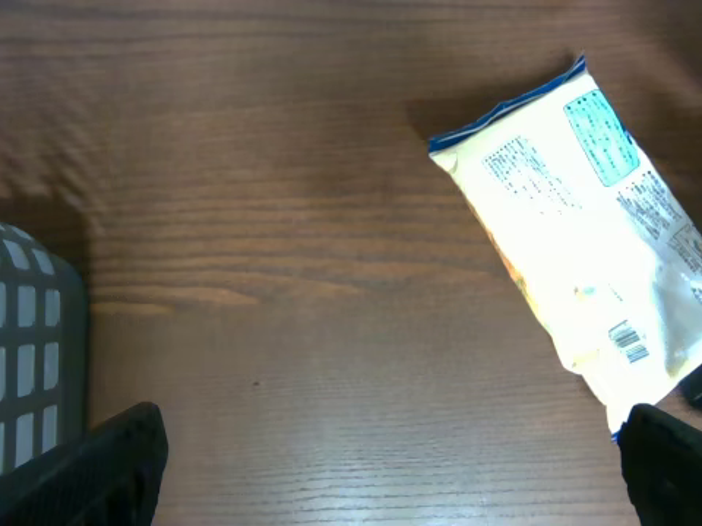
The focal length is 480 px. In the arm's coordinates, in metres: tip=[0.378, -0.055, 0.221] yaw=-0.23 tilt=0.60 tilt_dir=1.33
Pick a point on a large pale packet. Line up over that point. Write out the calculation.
Large pale packet: pixel (638, 301)
Going straight down, the gripper lands at: (385, 360)
Gap right in the image ~ 0.157 m
Gap up in the image ~ 0.039 m
Image right, in the arm's axes = (cos(yaw), sin(yaw)) = (cos(-0.23), sin(-0.23)) = (0.974, -0.228)
Image up, in the arm's axes = (-sin(yaw), cos(yaw)) = (0.228, 0.974)
Move = gap right * image right + gap up * image up = 0.157 * (0.974, -0.228) + 0.039 * (0.228, 0.974) = (0.162, 0.002) m
New position = tip + move = (0.378, -0.055) + (0.162, 0.002) = (0.540, -0.053) m
Length of the move = sqrt(0.162**2 + 0.002**2) = 0.162 m
Lined up before the move (within 0.02 m)? 0.162 >= 0.02, so no
